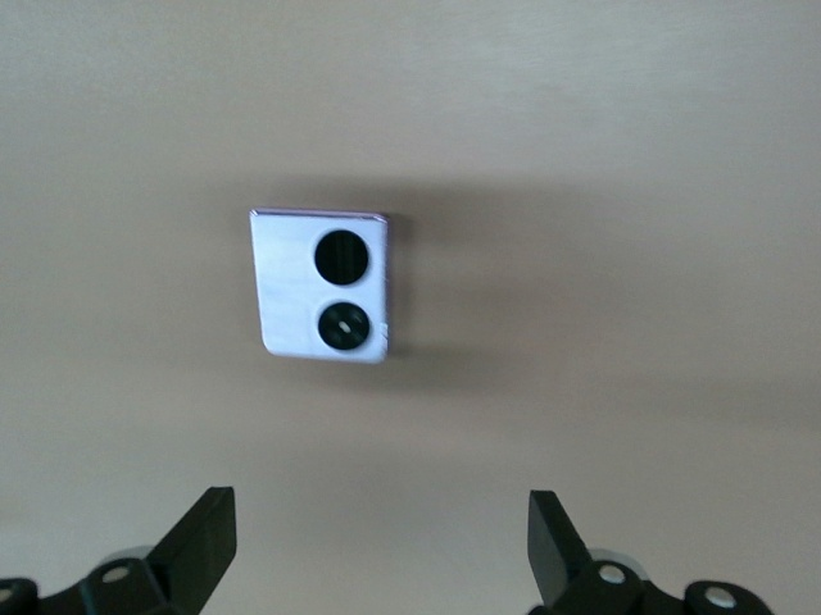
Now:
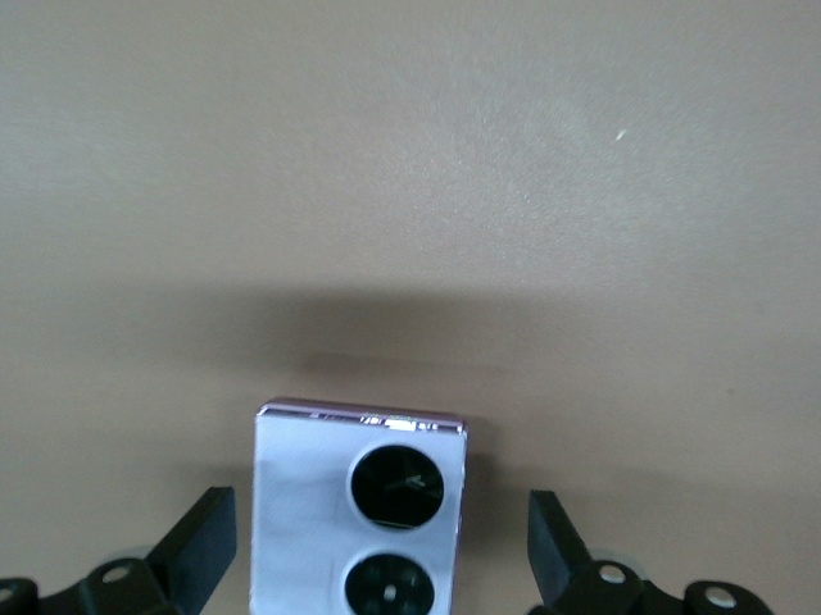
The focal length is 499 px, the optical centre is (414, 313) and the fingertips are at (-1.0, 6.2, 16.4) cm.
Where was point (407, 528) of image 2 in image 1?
[351, 285]
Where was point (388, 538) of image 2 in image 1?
[339, 292]
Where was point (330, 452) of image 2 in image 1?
[298, 236]
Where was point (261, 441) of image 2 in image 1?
[254, 232]
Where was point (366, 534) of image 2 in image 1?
[326, 290]
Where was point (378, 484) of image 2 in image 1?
[331, 259]
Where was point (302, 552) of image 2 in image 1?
[288, 304]
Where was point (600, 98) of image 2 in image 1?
out of view
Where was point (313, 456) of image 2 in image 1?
[288, 239]
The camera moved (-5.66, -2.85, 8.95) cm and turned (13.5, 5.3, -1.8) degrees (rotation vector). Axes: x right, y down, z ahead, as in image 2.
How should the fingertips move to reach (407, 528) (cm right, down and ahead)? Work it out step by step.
Match in image 1: (351, 285)
Lens distortion: small
Corrected for the turn = (351, 285) rotated by (-13.5, -5.3, 1.8) degrees = (301, 401)
Disparity in y = 401 - 528 = -127 px
Pixels from centre = 401 - 313 = 88 px
Depth = (focal length × move down - pixels from centre × move ahead) / disparity = (499 × (-2.85) - 88 × 8.95) / (-127) = (-1422.15 - 787.6) / (-127) = -2209.75 / (-127) = 17.4 cm
Right of the camera = (x - centre x) × depth / focal length = (407 - 414) × 17.4 / 499 = -0.2 cm
Down from the camera = (y - centre y) × depth / focal length = (528 - 313) × 17.4 / 499 = 7.5 cm
Offset = (right, down, depth) - fingertips = (-0.2, 7.5, 17.4) - (-1.0, 6.2, 16.4) = (0.8, 1.3, 1.0) cm
Would closing now pinch that exact spot? maybe
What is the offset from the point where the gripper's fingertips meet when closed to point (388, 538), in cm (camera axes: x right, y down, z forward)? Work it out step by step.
Match in image 1: (339, 292)
Lens distortion: small
Corrected for the turn = (339, 292) rotated by (-13.5, -5.3, 1.8) degrees = (288, 408)
Disparity in y = 408 - 538 = -130 px
Pixels from centre = 408 - 313 = 95 px
Depth = (focal length × move down - pixels from centre × move ahead) / disparity = (499 × (-2.85) - 95 × 8.95) / (-130) = (-1422.15 - 850.25) / (-130) = -2272.4 / (-130) = 17.5 cm
Right of the camera = (x - centre x) × depth / focal length = (388 - 414) × 17.5 / 499 = -0.9 cm
Down from the camera = (y - centre y) × depth / focal length = (538 - 313) × 17.5 / 499 = 7.9 cm
Offset = (right, down, depth) - fingertips = (-0.9, 7.9, 17.5) - (-1.0, 6.2, 16.4) = (0.1, 1.7, 1.1) cm
Would closing now pinch that exact spot? no
